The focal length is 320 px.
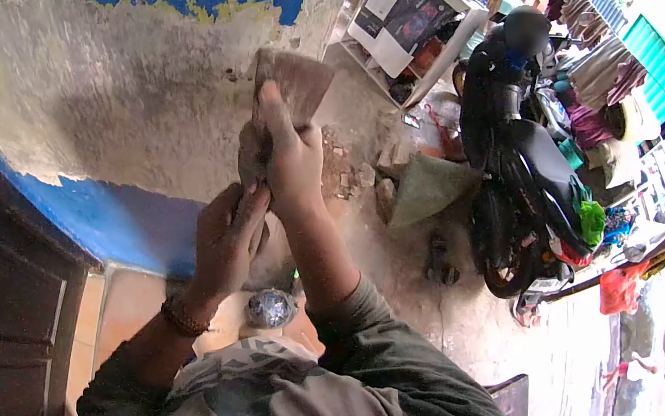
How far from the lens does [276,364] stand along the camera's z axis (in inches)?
13.76

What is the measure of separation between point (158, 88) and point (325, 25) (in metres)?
0.19

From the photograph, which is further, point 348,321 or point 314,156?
point 348,321

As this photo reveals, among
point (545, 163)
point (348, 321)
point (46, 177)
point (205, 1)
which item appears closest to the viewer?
point (205, 1)

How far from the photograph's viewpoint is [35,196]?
20.27 inches

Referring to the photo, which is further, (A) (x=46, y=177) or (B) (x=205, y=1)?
(A) (x=46, y=177)

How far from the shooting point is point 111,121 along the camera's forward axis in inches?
12.80

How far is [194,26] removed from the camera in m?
0.22

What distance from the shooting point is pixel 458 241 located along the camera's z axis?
1.72 metres

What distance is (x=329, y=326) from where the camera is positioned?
357mm

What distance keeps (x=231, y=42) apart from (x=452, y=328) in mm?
1742

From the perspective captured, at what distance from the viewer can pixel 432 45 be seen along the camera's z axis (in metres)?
1.60

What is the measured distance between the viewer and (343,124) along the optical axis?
178.6cm

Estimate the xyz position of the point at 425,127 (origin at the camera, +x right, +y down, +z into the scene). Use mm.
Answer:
(634, -516, 2021)

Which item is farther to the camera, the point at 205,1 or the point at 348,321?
the point at 348,321

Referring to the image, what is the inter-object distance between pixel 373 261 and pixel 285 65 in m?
1.37

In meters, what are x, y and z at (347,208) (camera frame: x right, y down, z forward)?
(0.076, 0.004, 1.613)

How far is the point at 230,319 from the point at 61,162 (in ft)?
3.25

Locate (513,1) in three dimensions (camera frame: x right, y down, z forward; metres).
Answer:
(1.786, -1.794, 2.148)

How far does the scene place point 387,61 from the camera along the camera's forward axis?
1901 mm

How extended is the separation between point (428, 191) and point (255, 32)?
154.9cm

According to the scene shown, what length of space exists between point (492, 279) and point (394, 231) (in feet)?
2.43

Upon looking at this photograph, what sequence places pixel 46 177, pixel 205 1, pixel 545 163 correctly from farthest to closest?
pixel 545 163 → pixel 46 177 → pixel 205 1
